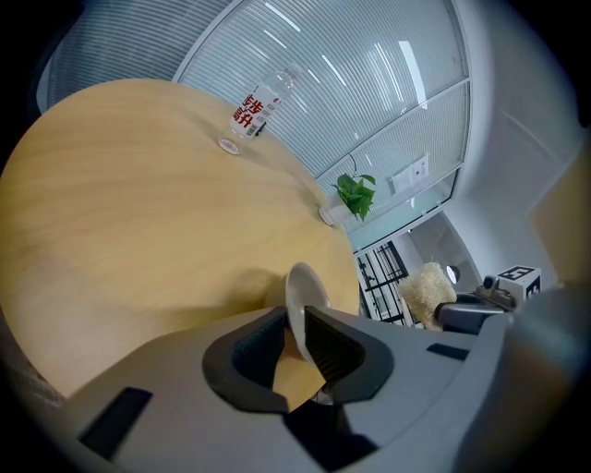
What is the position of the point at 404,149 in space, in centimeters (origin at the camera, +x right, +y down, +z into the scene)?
(85.3, -68.6, 81.4)

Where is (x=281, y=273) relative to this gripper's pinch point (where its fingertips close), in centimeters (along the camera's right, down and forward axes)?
(-3.0, 0.4, 10.1)

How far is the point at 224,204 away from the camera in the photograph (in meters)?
0.19

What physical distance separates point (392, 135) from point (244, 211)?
1162 mm

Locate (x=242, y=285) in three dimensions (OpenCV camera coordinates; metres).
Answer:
(-0.063, 0.057, 0.154)

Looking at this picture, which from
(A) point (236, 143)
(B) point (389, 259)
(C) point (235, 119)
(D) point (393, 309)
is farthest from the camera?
(B) point (389, 259)

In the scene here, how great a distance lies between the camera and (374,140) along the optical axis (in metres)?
0.79

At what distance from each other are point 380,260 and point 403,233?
20.22 inches

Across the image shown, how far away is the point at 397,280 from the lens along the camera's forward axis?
1594 mm

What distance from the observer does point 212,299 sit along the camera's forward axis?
0.12 metres

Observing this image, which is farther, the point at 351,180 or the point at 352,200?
the point at 351,180

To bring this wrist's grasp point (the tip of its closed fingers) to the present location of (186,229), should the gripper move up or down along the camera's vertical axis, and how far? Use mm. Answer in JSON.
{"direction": "up", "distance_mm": 62}

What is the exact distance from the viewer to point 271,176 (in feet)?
1.17

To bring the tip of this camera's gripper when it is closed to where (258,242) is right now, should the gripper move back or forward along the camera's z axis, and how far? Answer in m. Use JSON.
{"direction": "forward", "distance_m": 0.097}

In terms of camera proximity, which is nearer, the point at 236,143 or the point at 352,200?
the point at 236,143

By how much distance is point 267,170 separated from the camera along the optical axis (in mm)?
360

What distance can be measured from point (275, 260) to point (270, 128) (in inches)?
32.55

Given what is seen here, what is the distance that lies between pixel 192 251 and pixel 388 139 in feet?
4.05

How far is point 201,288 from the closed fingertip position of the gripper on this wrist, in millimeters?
101

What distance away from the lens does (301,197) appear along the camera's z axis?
0.44m

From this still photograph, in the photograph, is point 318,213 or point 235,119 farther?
point 318,213

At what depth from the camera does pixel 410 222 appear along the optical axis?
1.54 m

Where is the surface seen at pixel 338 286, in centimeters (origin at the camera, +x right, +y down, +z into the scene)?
(10.6, 12.3, 32.5)

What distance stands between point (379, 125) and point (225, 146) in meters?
0.98

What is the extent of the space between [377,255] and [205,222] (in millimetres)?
2269

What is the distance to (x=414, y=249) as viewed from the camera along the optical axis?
2666 mm

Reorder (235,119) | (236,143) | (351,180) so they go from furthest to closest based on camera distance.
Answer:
(351,180) → (236,143) → (235,119)
